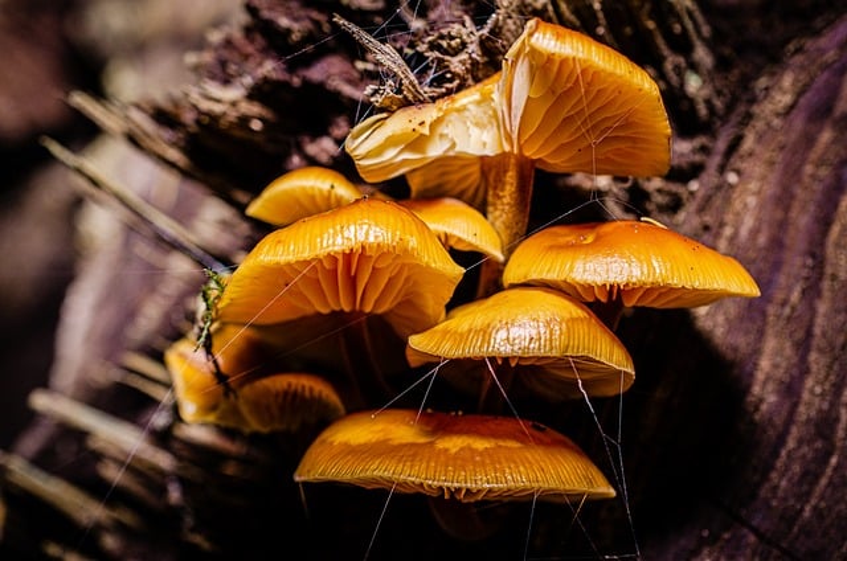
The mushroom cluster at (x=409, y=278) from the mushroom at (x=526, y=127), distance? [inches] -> 1.1
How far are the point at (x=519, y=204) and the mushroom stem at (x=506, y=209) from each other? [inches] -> 0.1
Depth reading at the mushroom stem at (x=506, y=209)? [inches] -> 5.6
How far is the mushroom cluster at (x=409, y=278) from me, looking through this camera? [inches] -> 5.2
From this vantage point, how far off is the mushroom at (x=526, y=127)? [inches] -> 5.2
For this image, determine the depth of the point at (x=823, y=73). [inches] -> 6.6
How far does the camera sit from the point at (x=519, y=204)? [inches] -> 5.6
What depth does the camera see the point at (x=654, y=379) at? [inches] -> 5.9
